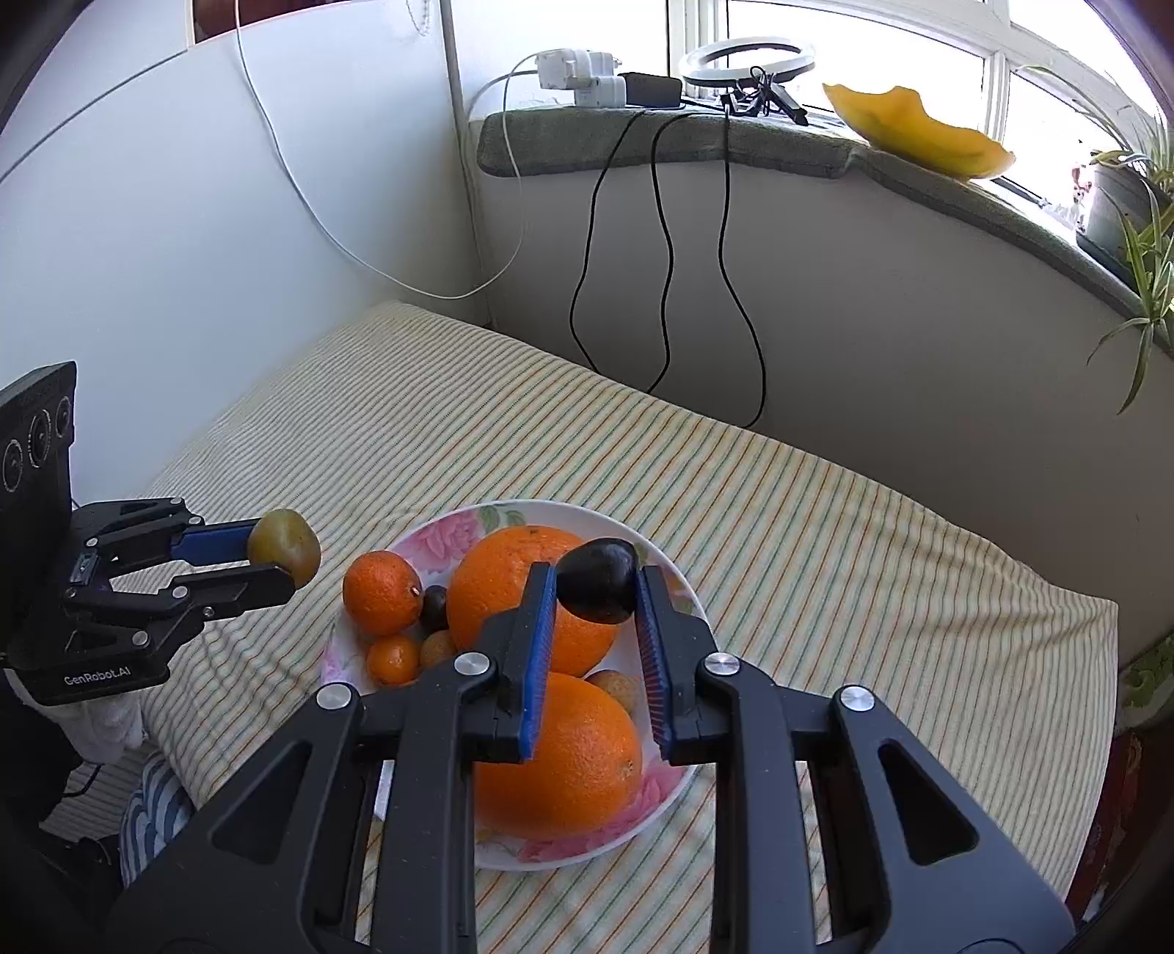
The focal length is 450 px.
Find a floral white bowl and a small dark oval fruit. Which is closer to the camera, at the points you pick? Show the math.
Floral white bowl: at (434, 548), depth: about 22.4 cm
Small dark oval fruit: at (596, 574), depth: about 12.0 cm
Compare the depths: 12.0 < 22.4
Closer: small dark oval fruit
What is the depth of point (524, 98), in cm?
42.3
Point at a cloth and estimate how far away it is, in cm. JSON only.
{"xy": [409, 415], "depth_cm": 33.7}
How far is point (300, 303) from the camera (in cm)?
40.5
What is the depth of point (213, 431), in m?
0.349
